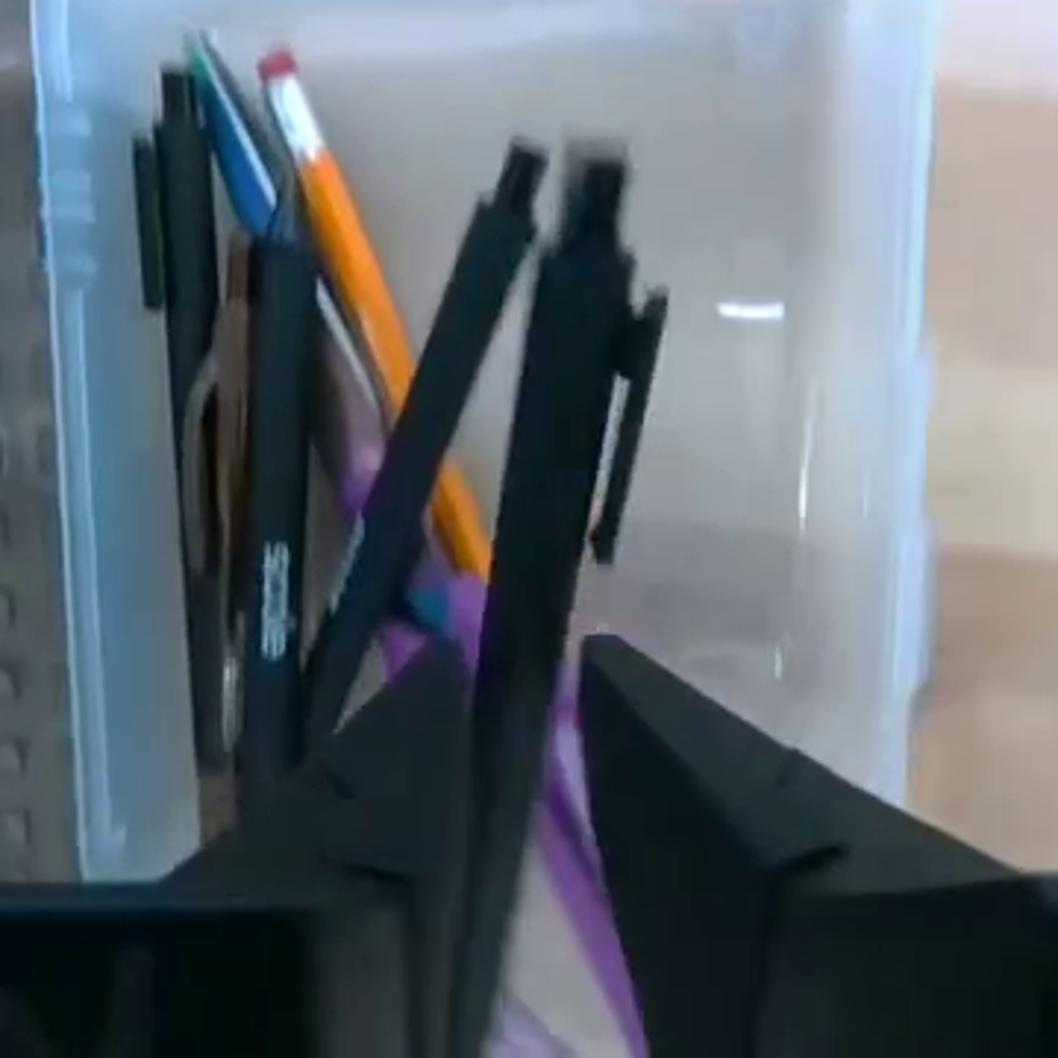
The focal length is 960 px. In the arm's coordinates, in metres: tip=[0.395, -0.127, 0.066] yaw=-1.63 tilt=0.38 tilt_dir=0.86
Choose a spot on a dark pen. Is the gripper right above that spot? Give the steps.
Dark pen: pixel (542, 504)
Where the gripper would land: (627, 579)
Offset right in the picture ≈ -0.005 m
Offset up in the picture ≈ 0.019 m
Picture right, in the arm's axes = (cos(yaw), sin(yaw)) = (cos(-1.63), sin(-1.63)) = (-0.059, -0.998)
Picture up, in the arm's axes = (-sin(yaw), cos(yaw)) = (0.998, -0.059)
Move = offset right · picture right + offset up · picture up = -0.005 · (-0.059, -0.998) + 0.019 · (0.998, -0.059) = (0.019, 0.004) m
Goal = tip + move = (0.395, -0.127) + (0.019, 0.004) = (0.414, -0.123) m
Distance to move = √(0.019² + 0.004²) = 0.019 m
Lined up (within 0.02 m)? 0.019 < 0.02, so yes
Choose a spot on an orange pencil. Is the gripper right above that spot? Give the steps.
Orange pencil: pixel (368, 324)
Where the gripper would land: (627, 579)
Offset right in the picture ≈ -0.048 m
Offset up in the picture ≈ 0.046 m
Picture right, in the arm's axes = (cos(yaw), sin(yaw)) = (cos(-1.63), sin(-1.63)) = (-0.059, -0.998)
Picture up, in the arm's axes = (-sin(yaw), cos(yaw)) = (0.998, -0.059)
Move = offset right · picture right + offset up · picture up = -0.048 · (-0.059, -0.998) + 0.046 · (0.998, -0.059) = (0.049, 0.045) m
Goal = tip + move = (0.395, -0.127) + (0.049, 0.045) = (0.444, -0.082) m
Distance to move = √(0.049² + 0.045²) = 0.067 m
Lined up (within 0.02 m)? 0.067 ≥ 0.02, so no
